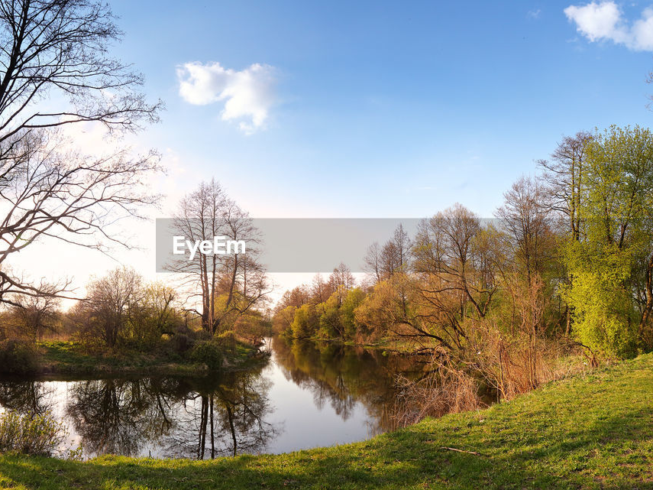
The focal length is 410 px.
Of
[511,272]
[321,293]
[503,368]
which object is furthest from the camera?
[321,293]

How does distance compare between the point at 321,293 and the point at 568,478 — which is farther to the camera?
the point at 321,293

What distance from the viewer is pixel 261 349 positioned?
123 ft

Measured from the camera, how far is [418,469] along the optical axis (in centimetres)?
676

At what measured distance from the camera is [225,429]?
1416 cm

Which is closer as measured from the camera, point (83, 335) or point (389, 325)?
point (389, 325)

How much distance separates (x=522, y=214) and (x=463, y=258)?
444 centimetres

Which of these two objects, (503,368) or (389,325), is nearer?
(503,368)

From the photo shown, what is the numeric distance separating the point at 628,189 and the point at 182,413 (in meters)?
22.3

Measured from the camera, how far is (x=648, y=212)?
19.9 meters

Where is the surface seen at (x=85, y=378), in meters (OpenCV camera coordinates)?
(-13.52, 7.42, 22.25)

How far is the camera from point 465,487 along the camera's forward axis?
5.92 meters

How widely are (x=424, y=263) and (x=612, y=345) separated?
32.2ft

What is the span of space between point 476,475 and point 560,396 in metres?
5.80

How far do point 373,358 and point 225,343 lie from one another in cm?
1123

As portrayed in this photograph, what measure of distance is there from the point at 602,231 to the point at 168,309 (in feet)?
81.9

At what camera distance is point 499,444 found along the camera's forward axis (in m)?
7.64

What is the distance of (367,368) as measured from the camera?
27007mm

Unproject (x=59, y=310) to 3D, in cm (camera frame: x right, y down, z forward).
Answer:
(-1714, 421, 2544)

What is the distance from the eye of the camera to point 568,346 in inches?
799

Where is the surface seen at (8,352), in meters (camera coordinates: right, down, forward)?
(-17.73, 5.96, 21.93)

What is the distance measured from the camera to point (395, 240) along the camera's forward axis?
45.5 m

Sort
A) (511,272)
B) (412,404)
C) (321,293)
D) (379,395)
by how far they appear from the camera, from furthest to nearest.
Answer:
1. (321,293)
2. (511,272)
3. (379,395)
4. (412,404)
